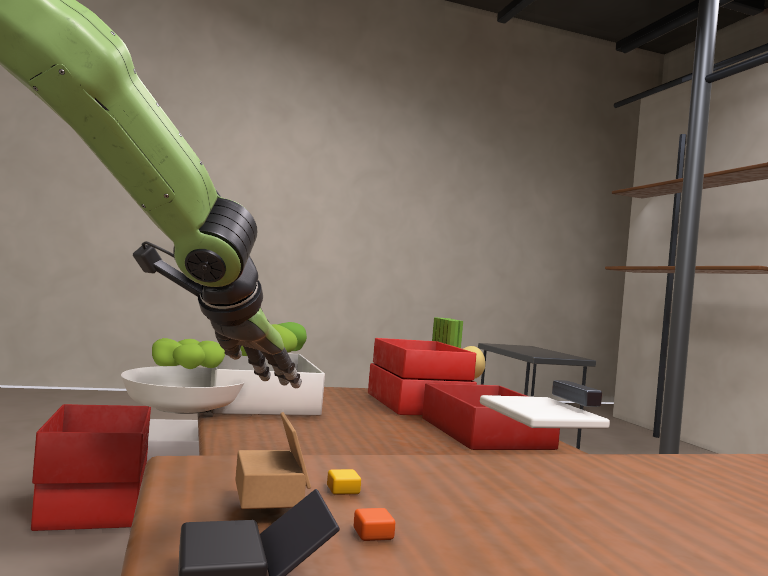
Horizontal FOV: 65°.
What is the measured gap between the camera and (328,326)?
6.233 m

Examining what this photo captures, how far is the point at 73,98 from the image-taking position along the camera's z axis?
46.0 centimetres

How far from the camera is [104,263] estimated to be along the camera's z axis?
18.281 ft

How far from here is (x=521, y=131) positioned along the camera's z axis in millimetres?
6844

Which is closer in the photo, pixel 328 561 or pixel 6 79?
pixel 328 561

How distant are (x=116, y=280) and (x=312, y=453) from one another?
4293 millimetres

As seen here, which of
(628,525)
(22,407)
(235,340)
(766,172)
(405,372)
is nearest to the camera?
(235,340)

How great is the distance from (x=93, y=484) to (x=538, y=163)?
573.3 centimetres

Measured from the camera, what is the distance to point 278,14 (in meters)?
5.982

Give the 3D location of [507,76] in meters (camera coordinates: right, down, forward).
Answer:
(1.386, -2.374, 6.769)

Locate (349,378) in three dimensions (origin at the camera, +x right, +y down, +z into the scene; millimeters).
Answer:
(-361, 948, 6318)

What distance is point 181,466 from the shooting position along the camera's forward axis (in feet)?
3.569

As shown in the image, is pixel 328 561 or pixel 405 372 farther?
pixel 405 372

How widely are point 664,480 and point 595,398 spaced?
535 mm

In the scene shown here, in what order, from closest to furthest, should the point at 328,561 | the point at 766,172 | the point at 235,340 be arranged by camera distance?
the point at 235,340, the point at 328,561, the point at 766,172

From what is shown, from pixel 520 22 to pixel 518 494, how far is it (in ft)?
22.140

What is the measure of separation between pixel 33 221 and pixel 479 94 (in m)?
4.644

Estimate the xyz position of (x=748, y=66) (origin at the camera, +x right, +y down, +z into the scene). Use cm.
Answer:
(219.1, -133.2, 362.6)

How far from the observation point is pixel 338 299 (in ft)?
20.527

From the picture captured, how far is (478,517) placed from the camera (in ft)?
3.168

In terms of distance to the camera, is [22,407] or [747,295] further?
[747,295]

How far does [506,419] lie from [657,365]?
4191 mm

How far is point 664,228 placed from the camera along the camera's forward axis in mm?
5887
